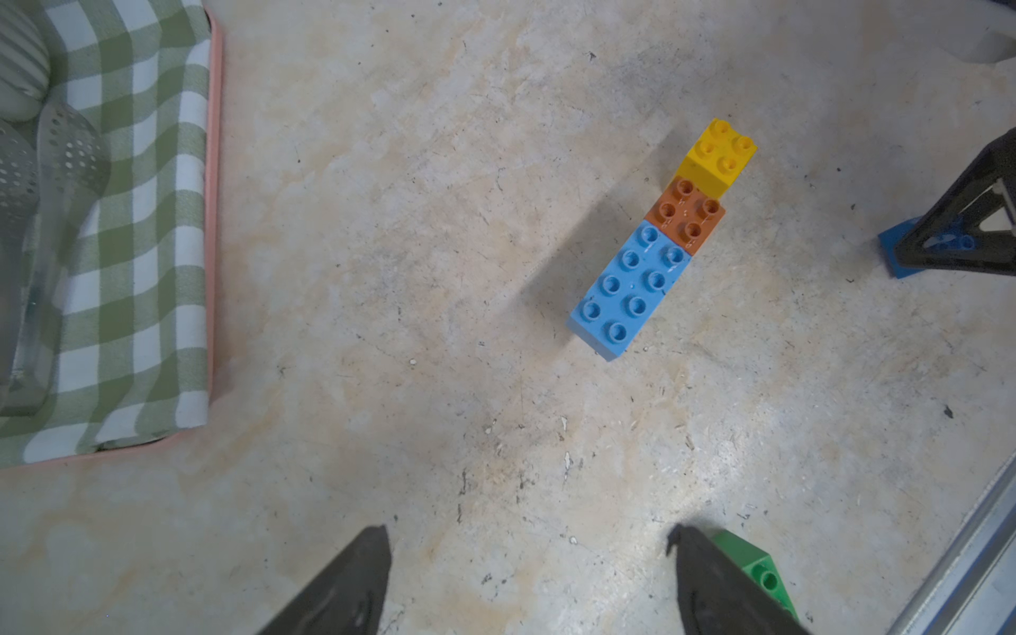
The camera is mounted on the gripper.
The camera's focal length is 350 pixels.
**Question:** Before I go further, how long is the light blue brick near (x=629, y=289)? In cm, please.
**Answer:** 6.6 cm

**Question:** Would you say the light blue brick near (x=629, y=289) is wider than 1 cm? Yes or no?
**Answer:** yes

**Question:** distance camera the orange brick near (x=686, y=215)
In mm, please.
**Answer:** 184 mm

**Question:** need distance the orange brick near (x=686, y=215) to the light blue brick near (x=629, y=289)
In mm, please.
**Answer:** 50 mm

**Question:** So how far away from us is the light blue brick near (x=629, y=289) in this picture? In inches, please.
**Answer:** 6.9 in

